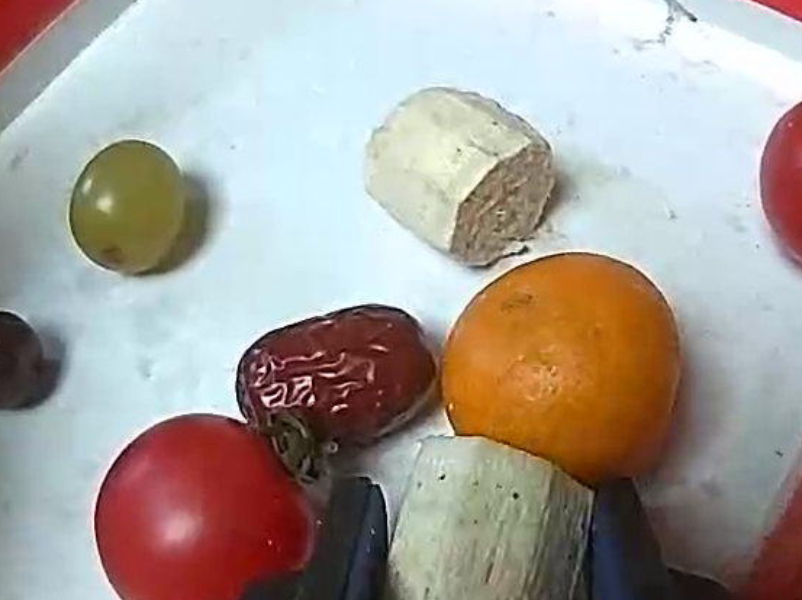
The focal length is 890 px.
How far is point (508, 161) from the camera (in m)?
0.14
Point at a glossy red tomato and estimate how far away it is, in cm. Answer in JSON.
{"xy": [200, 516], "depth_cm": 11.3}
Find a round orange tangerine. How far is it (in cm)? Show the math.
Pixel: (561, 361)
Endpoints: (458, 316), (679, 404)
Size in the image = sqrt((679 - 458)^2 + (404 - 316)^2) = 238 px
Real size: about 3.3 cm
Depth = focal length * real size / size in the image = 890 * 3.3 / 238 = 12.3 cm
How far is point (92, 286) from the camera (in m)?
0.17
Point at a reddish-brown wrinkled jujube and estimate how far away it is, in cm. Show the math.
Pixel: (335, 378)
Endpoints: (301, 320), (372, 443)
Size in the image = sqrt((372 - 301)^2 + (443 - 320)^2) = 142 px
Real size: about 2.2 cm
Depth = focal length * real size / size in the image = 890 * 2.2 / 142 = 13.8 cm
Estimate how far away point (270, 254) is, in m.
0.17
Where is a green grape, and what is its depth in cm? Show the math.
Pixel: (125, 205)
Endpoints: (131, 139), (131, 276)
Size in the image = 276 - 139 = 137 px
Real size: about 2.6 cm
Depth = focal length * real size / size in the image = 890 * 2.6 / 137 = 16.9 cm
